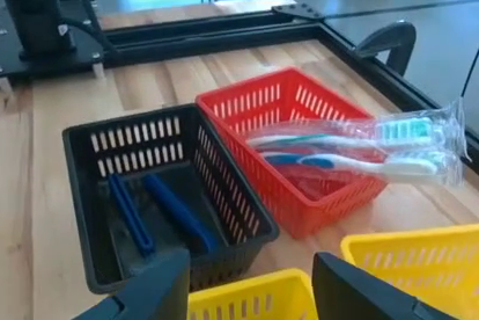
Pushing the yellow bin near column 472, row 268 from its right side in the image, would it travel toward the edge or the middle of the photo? The middle.
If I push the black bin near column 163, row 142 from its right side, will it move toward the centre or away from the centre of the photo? Away from the centre.
